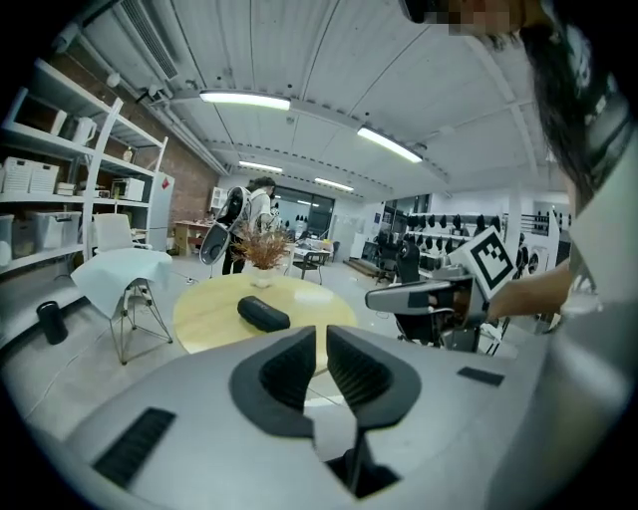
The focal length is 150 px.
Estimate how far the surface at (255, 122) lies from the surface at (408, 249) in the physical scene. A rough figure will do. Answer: Roughly 332 centimeters
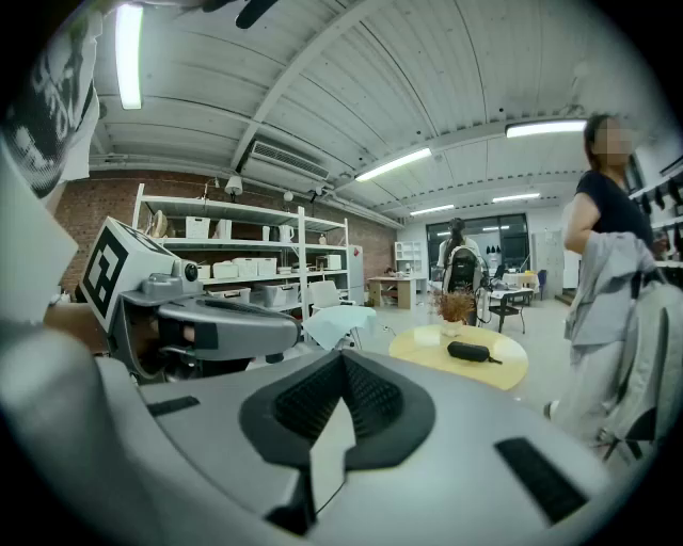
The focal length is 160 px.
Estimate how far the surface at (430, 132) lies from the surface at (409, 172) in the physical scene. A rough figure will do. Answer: Roughly 109 centimeters
